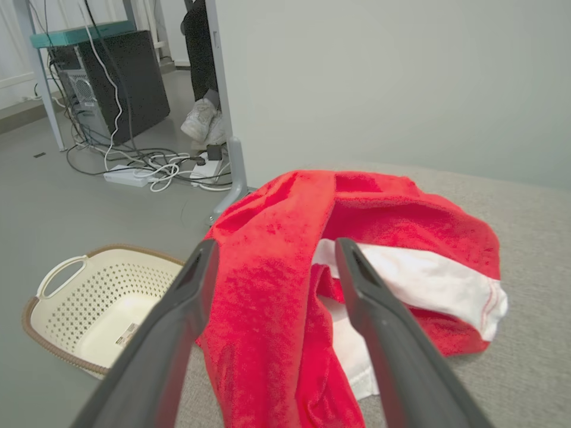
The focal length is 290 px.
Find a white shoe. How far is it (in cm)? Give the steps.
Location: (201, 115)
Edge pixels: (190, 137), (210, 102)
Apparent span = sqrt((210 - 190)**2 + (137 - 102)**2) = 40 px
Physical span ~ 16.6 cm
Depth = focal length * physical span / apparent span = 290 * 16.6 / 40 = 120.3 cm
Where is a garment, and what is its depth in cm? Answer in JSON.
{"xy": [273, 348], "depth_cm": 11.9}
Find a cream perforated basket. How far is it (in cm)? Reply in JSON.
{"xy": [82, 320], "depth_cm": 60.2}
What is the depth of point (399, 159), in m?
0.714
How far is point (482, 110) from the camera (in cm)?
59.1
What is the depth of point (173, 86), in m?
2.181
